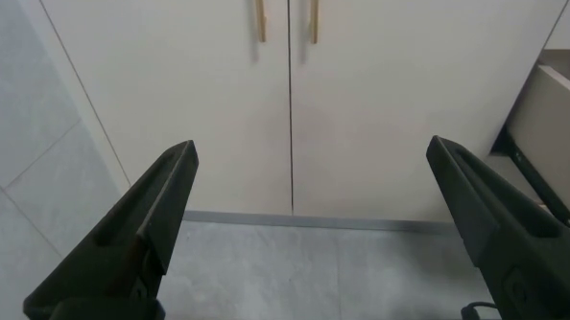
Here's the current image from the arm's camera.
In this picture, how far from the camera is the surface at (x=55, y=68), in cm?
~56.9 centimeters.
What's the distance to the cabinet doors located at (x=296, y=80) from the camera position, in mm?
~547 millimeters.
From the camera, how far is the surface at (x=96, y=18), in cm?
~50.7 centimeters.
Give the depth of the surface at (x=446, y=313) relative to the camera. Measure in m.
~0.694 meters.
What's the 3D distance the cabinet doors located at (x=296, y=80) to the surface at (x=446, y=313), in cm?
~61.8 centimeters.
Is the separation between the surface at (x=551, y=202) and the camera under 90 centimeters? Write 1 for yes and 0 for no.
1
